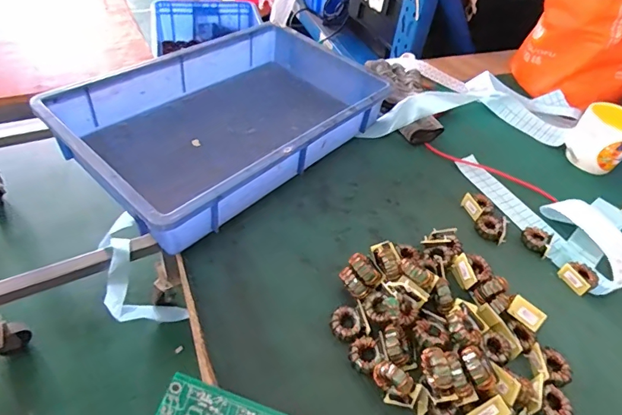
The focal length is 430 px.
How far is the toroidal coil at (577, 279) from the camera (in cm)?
53.2
